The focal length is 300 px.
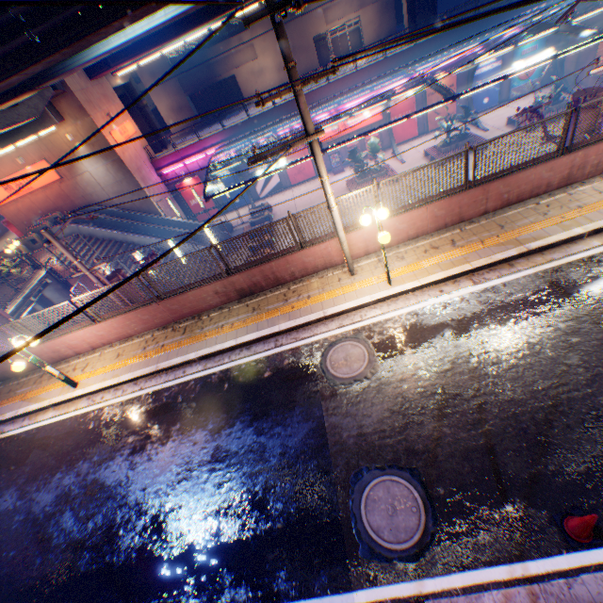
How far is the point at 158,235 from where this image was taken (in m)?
26.0

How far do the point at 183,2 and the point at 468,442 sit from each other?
7.74 metres

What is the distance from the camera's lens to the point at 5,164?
77.0 feet

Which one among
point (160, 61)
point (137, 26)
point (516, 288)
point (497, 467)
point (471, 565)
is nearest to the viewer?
point (471, 565)

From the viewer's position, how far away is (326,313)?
8.59m

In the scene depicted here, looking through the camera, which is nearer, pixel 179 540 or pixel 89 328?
pixel 179 540

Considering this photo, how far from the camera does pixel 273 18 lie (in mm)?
5277

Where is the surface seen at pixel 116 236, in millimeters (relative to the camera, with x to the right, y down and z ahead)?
(-14526, -5138, 23656)

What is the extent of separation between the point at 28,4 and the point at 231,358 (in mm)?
7557

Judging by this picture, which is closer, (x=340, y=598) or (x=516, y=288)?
(x=340, y=598)

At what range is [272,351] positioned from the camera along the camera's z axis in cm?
855

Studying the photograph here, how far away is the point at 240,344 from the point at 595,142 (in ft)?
36.5

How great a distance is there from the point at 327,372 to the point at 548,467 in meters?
4.33

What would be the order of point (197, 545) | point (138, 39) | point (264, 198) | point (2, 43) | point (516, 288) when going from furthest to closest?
point (264, 198) > point (138, 39) > point (2, 43) > point (516, 288) > point (197, 545)

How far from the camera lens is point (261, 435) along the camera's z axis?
271 inches

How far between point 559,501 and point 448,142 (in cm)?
2613

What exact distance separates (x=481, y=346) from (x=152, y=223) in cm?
2648

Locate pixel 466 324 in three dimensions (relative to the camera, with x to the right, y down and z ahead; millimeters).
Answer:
(3888, 543, 7090)

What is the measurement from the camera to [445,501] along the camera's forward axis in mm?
4977

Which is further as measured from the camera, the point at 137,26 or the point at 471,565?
the point at 137,26

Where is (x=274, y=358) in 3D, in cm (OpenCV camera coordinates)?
(-74, 158, 836)

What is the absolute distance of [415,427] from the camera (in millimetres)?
5914

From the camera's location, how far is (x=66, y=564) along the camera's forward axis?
6352 mm
